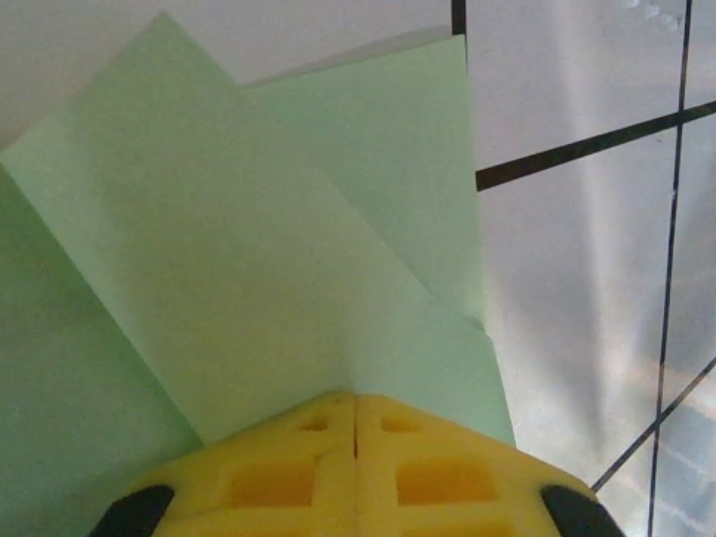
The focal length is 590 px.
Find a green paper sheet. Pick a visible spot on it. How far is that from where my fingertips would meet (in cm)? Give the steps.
Where the fingertips would meet: pixel (347, 423), depth ~ 9.4 cm
Green paper sheet: pixel (240, 272), depth ~ 7.7 cm
Forward = object depth - fingertip depth = 7.7 - 9.4 = -1.7 cm
Right of the fingertips ~ -1.4 cm
Down from the fingertips ~ -2.6 cm
Distance = sqrt(forward**2 + right**2 + down**2) = sqrt((-1.7)**2 + (-1.4)**2 + (-2.6)**2) = 3.4 cm
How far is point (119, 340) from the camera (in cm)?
6.8
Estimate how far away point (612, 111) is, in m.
0.14
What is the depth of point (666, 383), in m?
0.19
